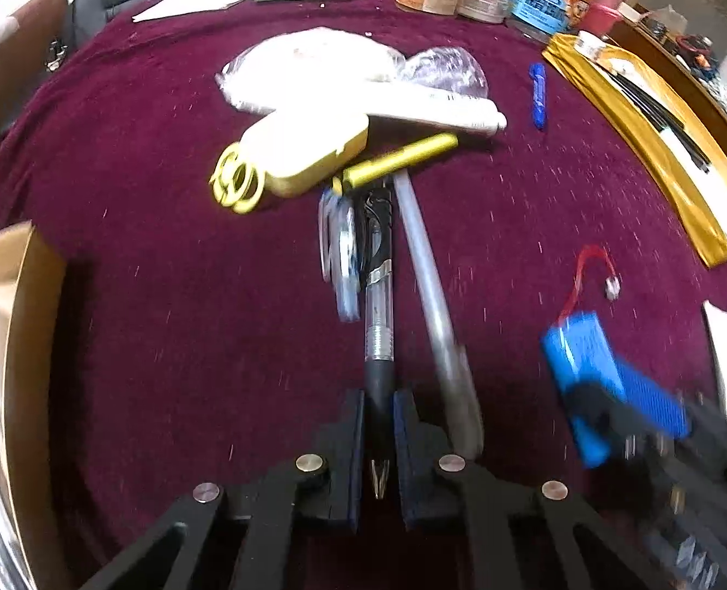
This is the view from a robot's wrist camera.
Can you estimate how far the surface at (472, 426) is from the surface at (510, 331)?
Straight line: 4.9 cm.
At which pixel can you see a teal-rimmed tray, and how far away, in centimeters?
I don't see the teal-rimmed tray anywhere in the frame.
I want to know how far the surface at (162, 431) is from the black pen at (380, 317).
10.3 cm or so.
